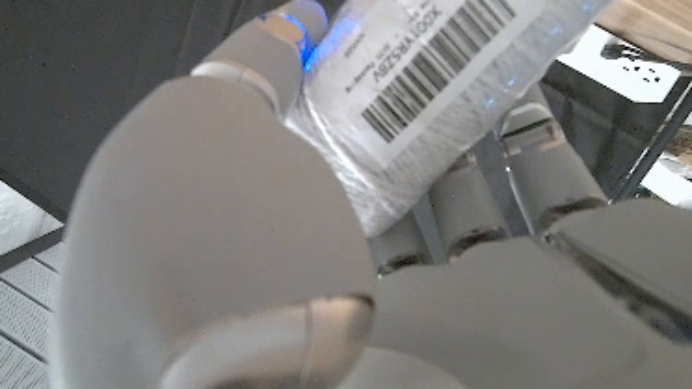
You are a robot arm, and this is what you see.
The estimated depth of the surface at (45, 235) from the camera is 76.0 in.
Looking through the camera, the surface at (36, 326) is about 59.9 in away.
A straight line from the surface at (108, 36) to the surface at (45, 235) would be 61.7 in long.
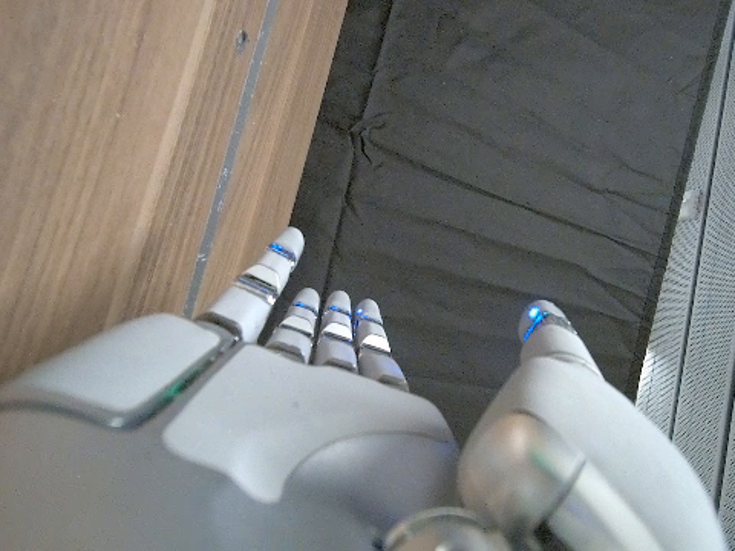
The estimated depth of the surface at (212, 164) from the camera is 10.3 in.
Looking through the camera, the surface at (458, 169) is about 27.0 in away.
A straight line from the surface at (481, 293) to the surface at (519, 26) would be 21.2 in long.
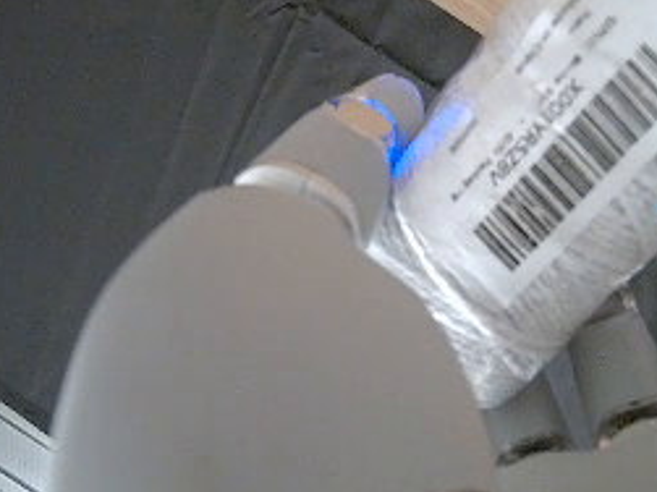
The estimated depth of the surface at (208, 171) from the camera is 35.3 in.
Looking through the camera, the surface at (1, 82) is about 38.8 in away.
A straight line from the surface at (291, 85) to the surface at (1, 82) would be 18.8 in long.
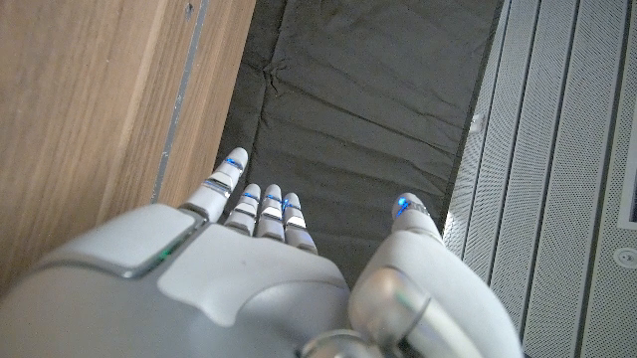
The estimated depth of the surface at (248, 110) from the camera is 24.2 in.
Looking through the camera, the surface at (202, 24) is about 11.0 in away.
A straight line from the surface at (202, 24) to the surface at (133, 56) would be 5.7 in long.
